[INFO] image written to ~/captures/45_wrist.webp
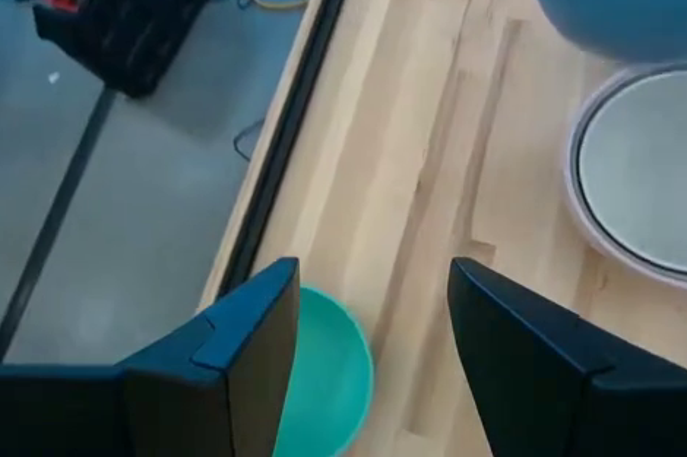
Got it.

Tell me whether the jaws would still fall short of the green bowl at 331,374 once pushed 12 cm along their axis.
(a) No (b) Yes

(b)

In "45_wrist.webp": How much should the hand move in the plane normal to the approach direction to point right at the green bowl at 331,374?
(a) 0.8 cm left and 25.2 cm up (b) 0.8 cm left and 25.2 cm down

(b)

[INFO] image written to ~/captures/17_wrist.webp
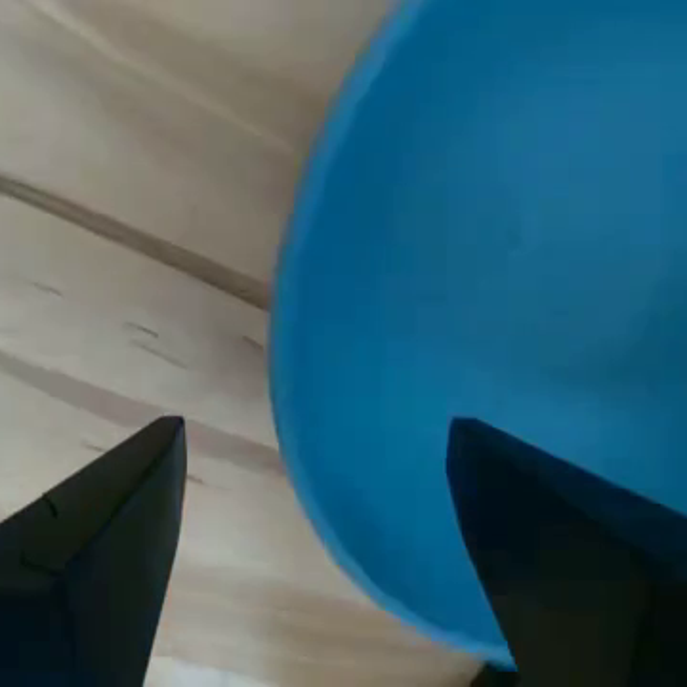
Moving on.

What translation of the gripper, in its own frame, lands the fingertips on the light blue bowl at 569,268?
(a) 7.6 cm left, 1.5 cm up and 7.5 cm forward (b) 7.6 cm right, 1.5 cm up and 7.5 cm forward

(b)

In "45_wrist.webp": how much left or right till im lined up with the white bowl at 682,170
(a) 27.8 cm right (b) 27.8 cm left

(a)

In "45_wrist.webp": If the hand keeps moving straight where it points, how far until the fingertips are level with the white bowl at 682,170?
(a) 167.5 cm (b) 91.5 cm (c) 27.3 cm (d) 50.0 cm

(c)

